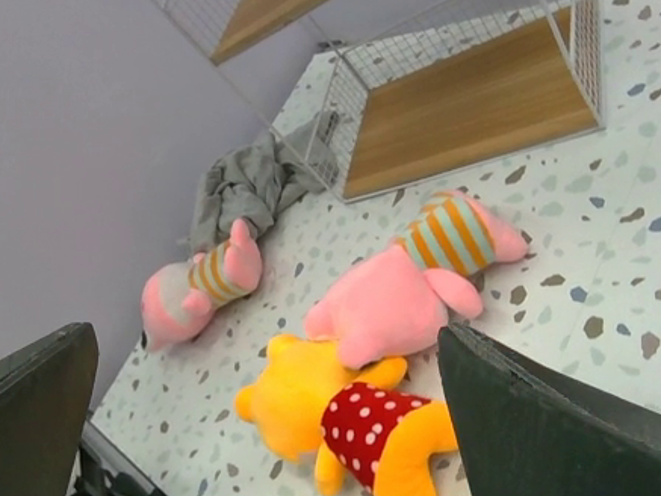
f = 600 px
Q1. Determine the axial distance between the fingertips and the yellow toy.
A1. ~5.7 inches

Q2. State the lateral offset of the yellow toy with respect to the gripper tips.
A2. 1.4 inches right

